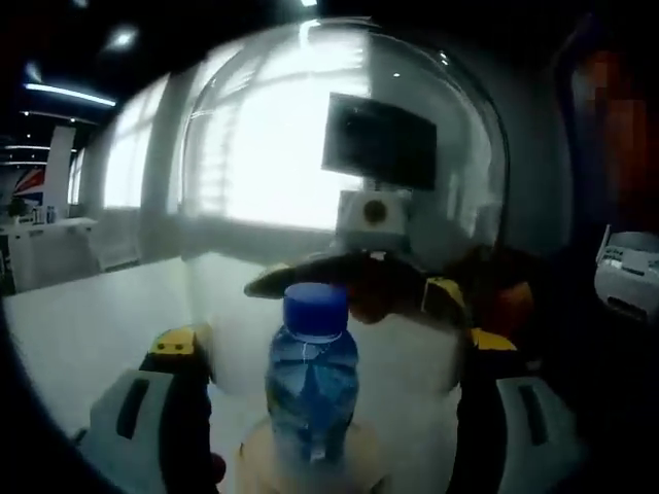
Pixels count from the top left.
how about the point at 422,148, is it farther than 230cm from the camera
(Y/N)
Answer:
N
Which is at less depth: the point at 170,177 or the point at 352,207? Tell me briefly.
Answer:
The point at 352,207 is nearer.
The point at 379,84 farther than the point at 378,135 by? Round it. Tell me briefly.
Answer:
Something like 22cm.
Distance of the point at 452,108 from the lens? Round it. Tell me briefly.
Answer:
104cm or so.
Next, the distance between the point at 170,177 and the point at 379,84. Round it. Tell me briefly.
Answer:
Close to 197cm.
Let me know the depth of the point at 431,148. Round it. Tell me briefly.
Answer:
Depth: 101cm.
